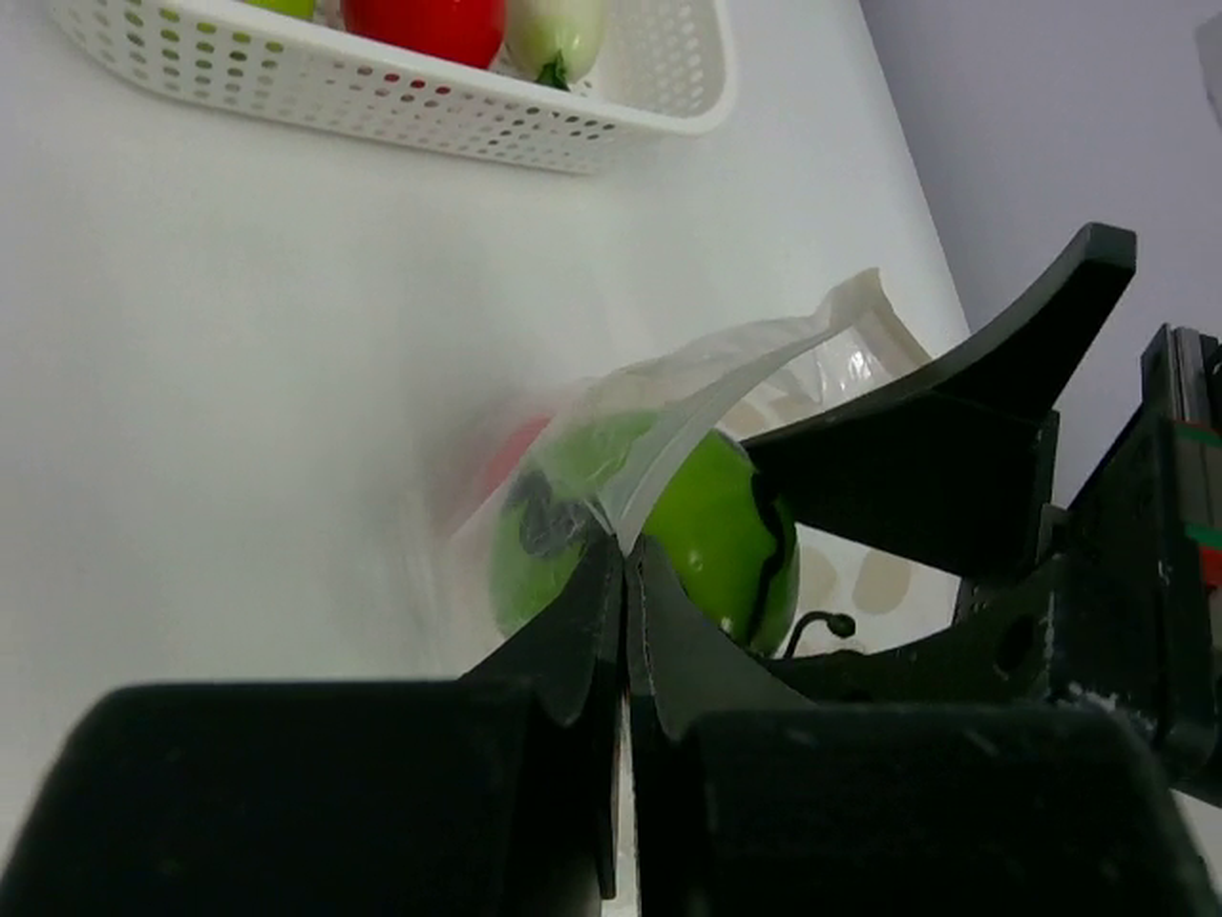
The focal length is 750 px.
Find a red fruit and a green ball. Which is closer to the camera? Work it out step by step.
Red fruit: pixel (451, 29), depth ≈ 34.7 cm
Green ball: pixel (728, 533), depth ≈ 17.2 cm
Compare the depths: 17.2 < 34.7
Closer: green ball
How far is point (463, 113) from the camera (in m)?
0.35
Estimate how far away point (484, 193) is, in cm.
40.8
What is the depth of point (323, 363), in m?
0.33
